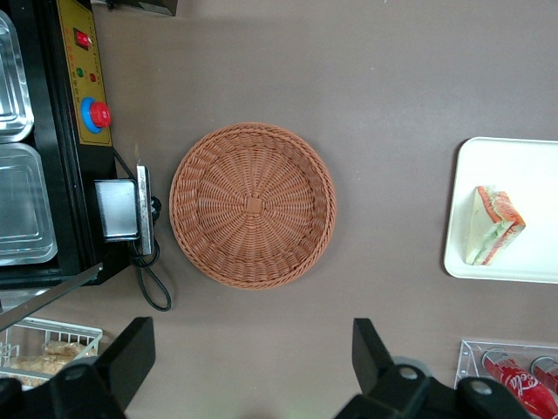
Determine the distance from point (102, 171) to point (163, 329). Give it in inches.
Around 13.2 inches.
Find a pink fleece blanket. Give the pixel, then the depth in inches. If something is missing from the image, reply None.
None
Any tray in view? Write 1 for yes and 0 for no.
1
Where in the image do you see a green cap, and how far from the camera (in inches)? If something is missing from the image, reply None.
None
